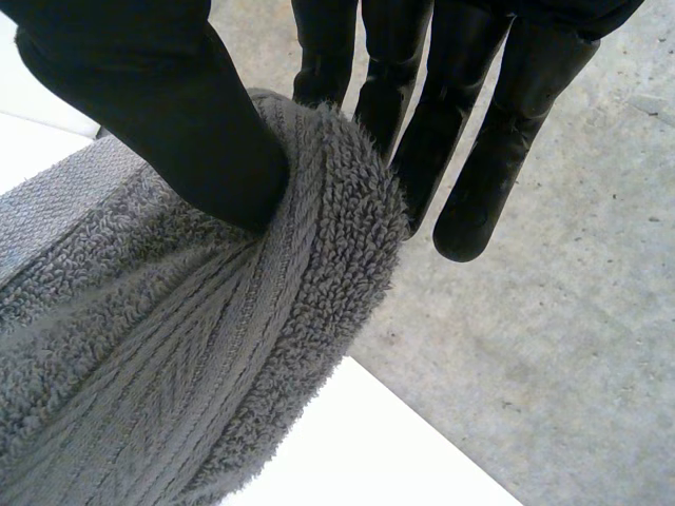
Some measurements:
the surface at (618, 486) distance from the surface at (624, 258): 322 mm.
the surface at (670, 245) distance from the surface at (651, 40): 286 mm.
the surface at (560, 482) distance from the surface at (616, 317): 257 mm.
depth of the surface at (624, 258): 582 mm.
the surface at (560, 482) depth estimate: 608 mm.
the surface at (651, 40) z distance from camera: 573 mm.
